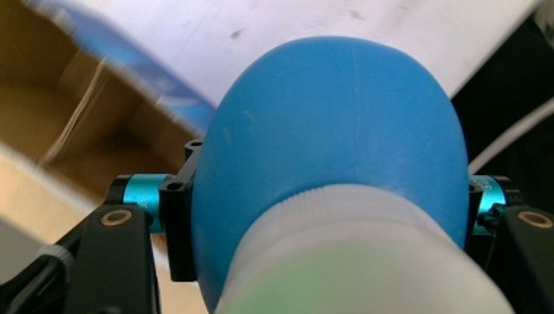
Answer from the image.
The z-distance from the camera to the box located at [63, 95] is 358 millimeters.
Seen from the camera, point [64, 38] lies at a depth of 336 millimeters.
Between point [5, 183] and the bottle located at [333, 161], the one lying at greater depth is point [5, 183].
Point [330, 116] appears at a camera distance of 84 millimeters.
